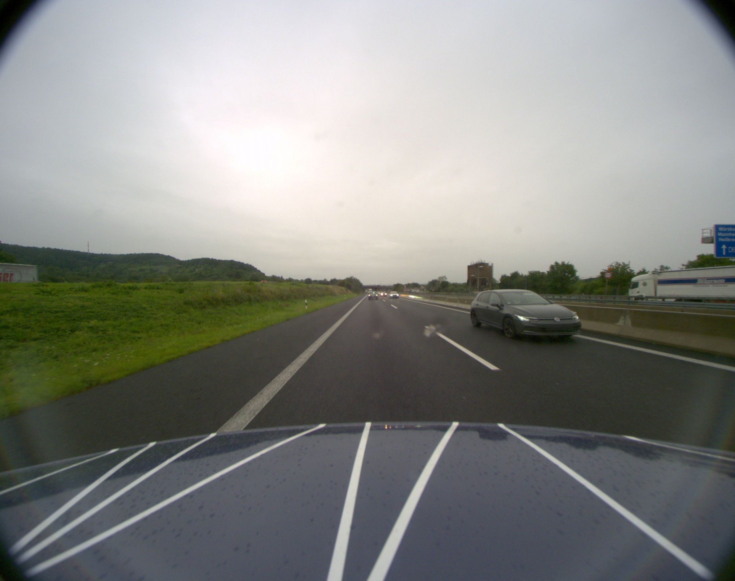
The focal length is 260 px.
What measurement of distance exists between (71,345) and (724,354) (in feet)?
52.1

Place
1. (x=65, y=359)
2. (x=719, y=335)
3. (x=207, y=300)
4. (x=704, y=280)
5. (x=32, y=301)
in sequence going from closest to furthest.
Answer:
1. (x=719, y=335)
2. (x=65, y=359)
3. (x=32, y=301)
4. (x=207, y=300)
5. (x=704, y=280)

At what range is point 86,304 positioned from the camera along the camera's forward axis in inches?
428

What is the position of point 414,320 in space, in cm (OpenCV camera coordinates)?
(250, 144, 1397)

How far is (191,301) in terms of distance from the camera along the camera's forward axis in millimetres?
14602

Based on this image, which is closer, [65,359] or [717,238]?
[65,359]

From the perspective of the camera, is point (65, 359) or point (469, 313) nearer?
point (65, 359)

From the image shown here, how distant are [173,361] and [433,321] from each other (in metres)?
10.6

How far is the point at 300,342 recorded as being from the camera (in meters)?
8.67

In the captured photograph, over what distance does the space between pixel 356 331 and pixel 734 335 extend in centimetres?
963

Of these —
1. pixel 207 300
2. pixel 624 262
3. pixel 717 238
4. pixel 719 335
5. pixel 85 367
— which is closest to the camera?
pixel 719 335

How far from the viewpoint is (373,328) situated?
36.9 feet

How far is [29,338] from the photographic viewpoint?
7282 mm

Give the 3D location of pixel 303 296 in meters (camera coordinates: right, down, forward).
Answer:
(-9.37, 0.46, 36.78)

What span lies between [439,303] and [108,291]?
2531cm

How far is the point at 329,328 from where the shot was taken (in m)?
11.8

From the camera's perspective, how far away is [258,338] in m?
9.79

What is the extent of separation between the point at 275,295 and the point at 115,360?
67.0ft

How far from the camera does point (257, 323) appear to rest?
1407 centimetres

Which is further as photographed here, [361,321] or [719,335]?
[361,321]

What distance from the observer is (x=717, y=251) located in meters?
27.0

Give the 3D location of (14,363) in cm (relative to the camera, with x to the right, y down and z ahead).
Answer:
(-836, 164, 609)

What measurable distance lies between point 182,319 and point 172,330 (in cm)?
162
